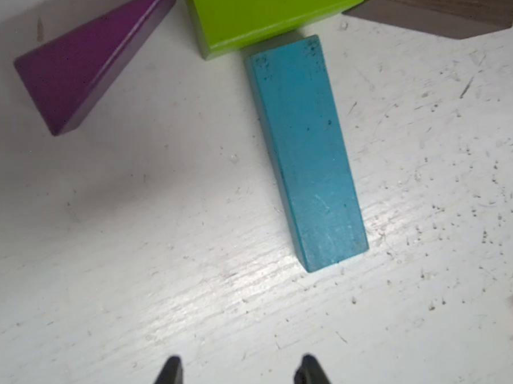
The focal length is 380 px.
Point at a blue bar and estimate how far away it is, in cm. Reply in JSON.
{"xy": [288, 75], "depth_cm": 15.4}
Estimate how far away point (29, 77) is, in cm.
12.5
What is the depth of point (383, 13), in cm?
15.7
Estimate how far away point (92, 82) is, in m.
0.129
